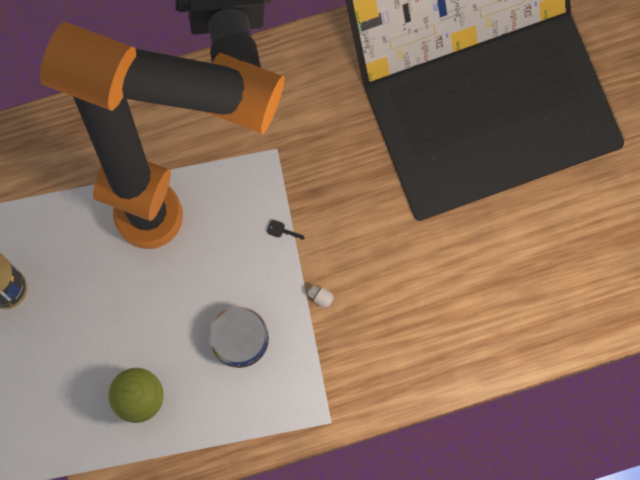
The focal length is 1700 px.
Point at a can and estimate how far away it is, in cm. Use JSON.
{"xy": [238, 337], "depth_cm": 243.0}
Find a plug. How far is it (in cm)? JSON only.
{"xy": [321, 296], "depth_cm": 245.1}
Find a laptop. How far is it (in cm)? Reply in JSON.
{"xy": [479, 94], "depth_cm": 252.4}
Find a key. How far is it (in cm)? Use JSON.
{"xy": [281, 230], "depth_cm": 249.5}
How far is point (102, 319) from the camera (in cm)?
247.7
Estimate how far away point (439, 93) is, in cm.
252.5
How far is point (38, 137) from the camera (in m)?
2.54
